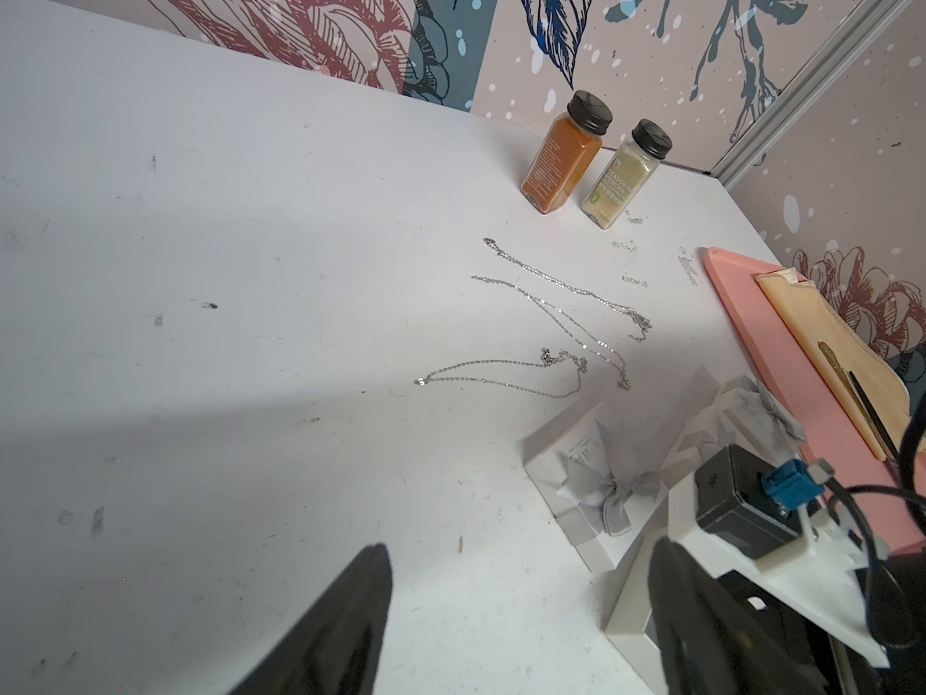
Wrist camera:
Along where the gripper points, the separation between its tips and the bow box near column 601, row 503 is 0.111 meters.
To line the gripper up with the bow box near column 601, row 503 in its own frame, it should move 0.051 meters right and 0.106 meters down.
